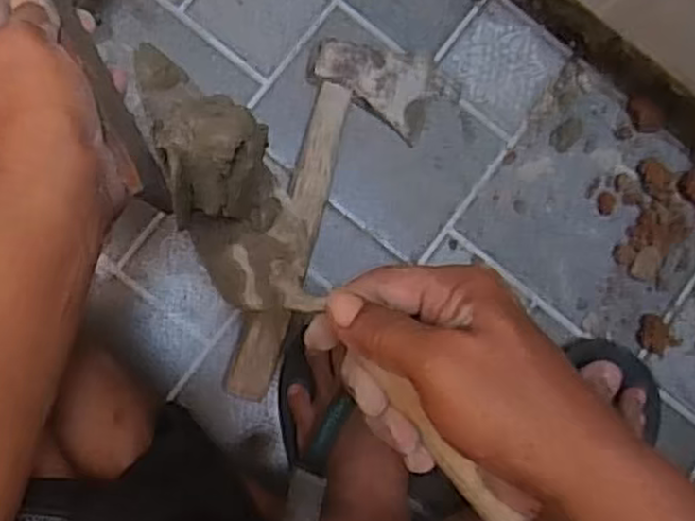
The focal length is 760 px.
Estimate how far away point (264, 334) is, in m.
0.616
